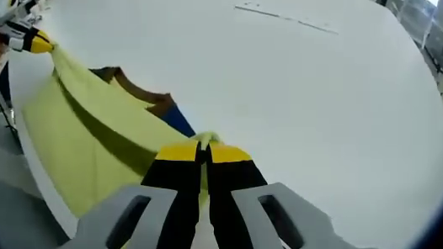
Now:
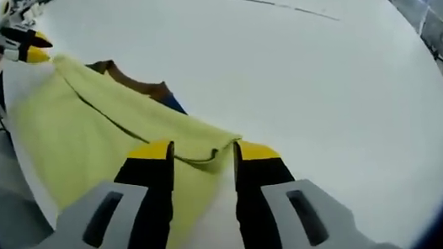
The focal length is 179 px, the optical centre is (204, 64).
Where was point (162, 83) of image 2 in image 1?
[168, 94]
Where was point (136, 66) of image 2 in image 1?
[143, 74]
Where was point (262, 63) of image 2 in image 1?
[262, 79]
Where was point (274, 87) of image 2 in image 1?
[271, 103]
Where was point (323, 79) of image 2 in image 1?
[319, 97]
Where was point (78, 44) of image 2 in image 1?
[86, 46]
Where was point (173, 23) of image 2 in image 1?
[179, 32]
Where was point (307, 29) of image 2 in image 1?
[309, 45]
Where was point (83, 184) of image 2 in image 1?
[92, 184]
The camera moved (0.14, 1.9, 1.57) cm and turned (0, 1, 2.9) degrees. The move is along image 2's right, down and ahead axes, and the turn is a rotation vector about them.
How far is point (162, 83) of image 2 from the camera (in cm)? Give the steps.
In image 1: (168, 94)
Lens distortion: small
Without the rotation = (168, 94) rotated by (0, -1, -2.9) degrees = (166, 96)
Disparity in y = 96 - 83 = 13 px
Pixels from centre = 96 - 64 = 32 px
Depth = (focal length * move down - pixels from centre * move ahead) / disparity = (179 * 1.9 - 32 * 1.57) / 13 = (340.1 - 50.24) / 13 = 289.86 / 13 = 22.3 cm
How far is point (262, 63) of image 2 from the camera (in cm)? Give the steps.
In image 1: (262, 79)
Lens distortion: small
Without the rotation = (262, 79) rotated by (0, -1, -2.9) degrees = (259, 76)
Disparity in y = 76 - 63 = 13 px
Pixels from centre = 76 - 64 = 12 px
Depth = (focal length * move down - pixels from centre * move ahead) / disparity = (179 * 1.9 - 12 * 1.57) / 13 = (340.1 - 18.84) / 13 = 321.26 / 13 = 24.7 cm
